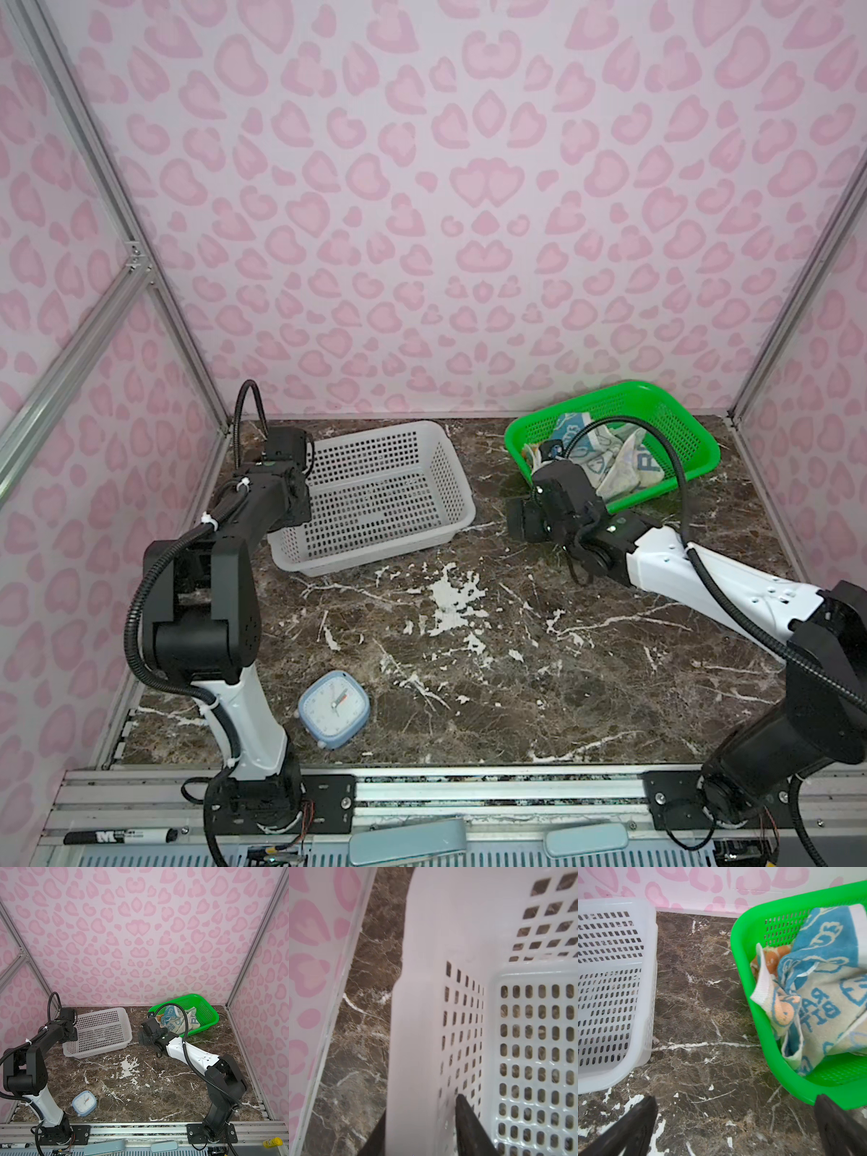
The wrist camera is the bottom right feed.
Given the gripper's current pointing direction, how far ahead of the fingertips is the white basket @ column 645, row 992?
Approximately 12.2 centimeters.
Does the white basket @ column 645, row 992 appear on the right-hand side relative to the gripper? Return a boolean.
False
